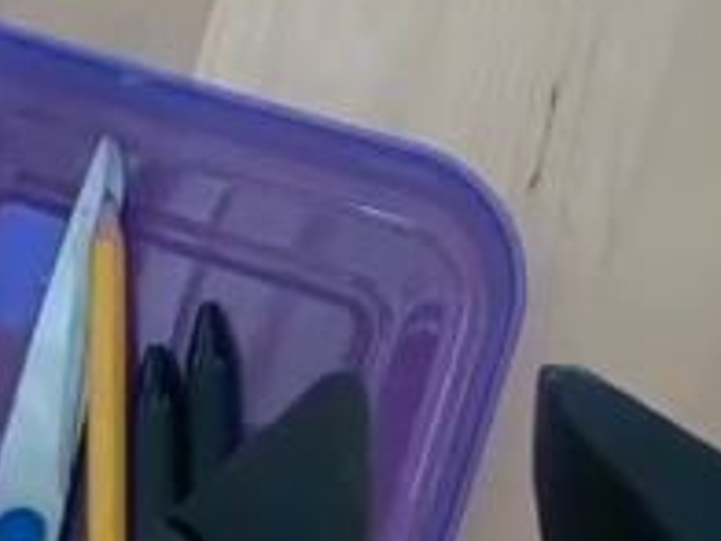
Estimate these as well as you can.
Input: What's the z-distance of the yellow pencil near (104,406) from the camera? Report lengths in centimetres.
Output: 24.6 cm
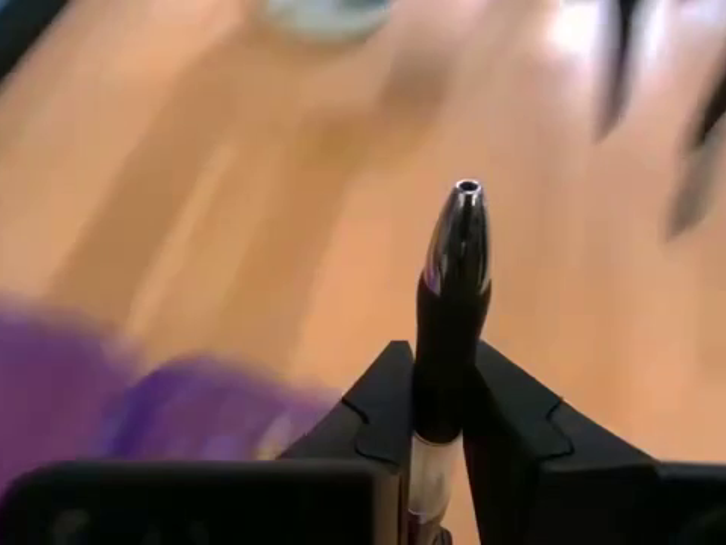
Input: What's the z-distance of pixel (713,80) from the camera? Report lengths in centimetres.
Output: 44.3 cm
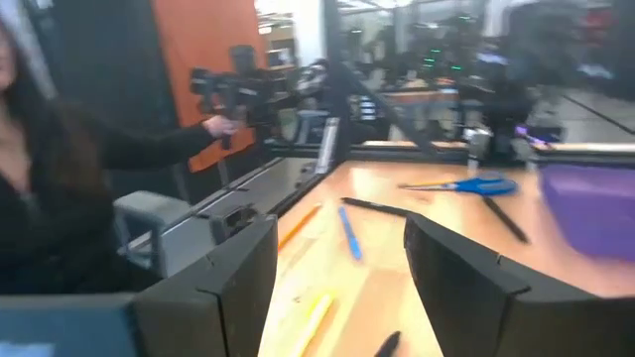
Input: What's the z-distance of pixel (137,23) from the camera? Report lengths in centimetres.
Output: 206.8 cm
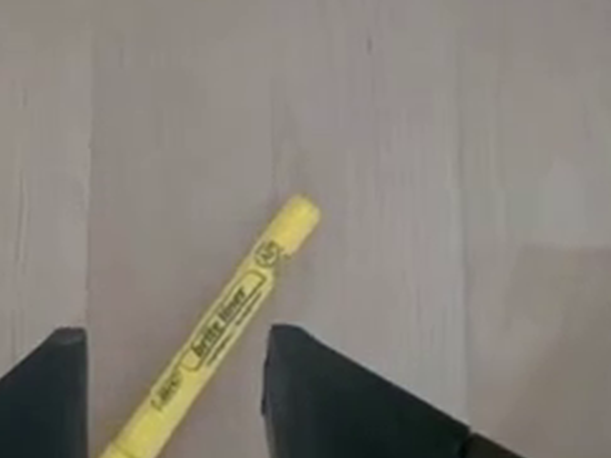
Input: What's the z-distance of pixel (592,396) from the camera? Report lengths in centimetres.
Output: 21.3 cm
